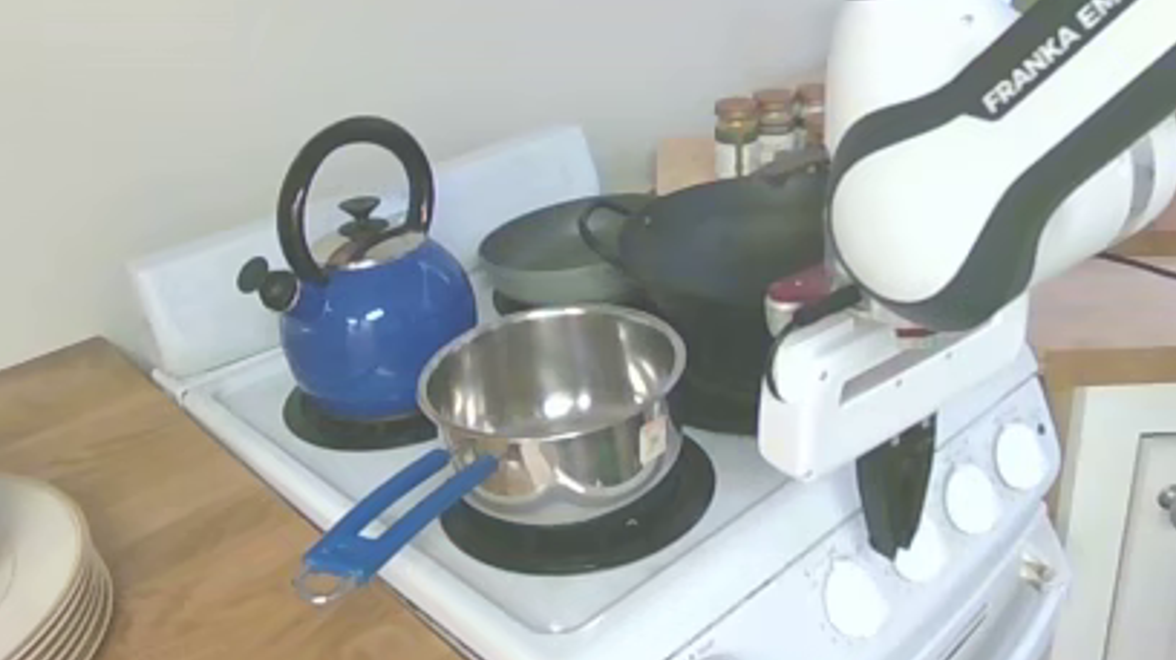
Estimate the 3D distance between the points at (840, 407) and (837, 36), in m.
0.196
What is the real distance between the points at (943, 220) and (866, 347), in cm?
16.8
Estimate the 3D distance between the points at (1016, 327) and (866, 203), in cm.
26.8
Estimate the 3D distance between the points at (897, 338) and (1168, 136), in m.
0.177
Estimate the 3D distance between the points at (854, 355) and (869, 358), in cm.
1.4
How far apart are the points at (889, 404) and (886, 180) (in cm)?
20.8
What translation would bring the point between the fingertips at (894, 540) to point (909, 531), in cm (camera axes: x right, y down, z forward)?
0.6, -0.8, -1.1
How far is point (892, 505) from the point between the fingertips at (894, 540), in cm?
4.1
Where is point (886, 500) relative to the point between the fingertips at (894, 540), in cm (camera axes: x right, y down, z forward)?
-1.2, -3.1, -2.6
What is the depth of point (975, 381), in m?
0.676
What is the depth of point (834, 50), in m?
0.586
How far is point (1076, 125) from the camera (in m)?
0.408
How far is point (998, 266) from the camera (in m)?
0.446
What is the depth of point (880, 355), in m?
0.612
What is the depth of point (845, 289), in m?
0.609
